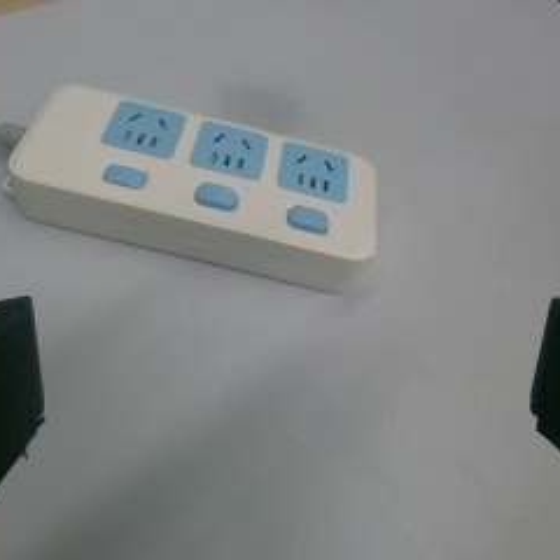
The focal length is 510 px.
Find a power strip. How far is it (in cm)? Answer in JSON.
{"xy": [183, 183], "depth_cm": 22.8}
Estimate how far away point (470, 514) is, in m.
0.20
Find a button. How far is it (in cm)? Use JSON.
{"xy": [122, 176], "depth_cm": 22.2}
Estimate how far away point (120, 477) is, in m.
0.18
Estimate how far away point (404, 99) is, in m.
0.35
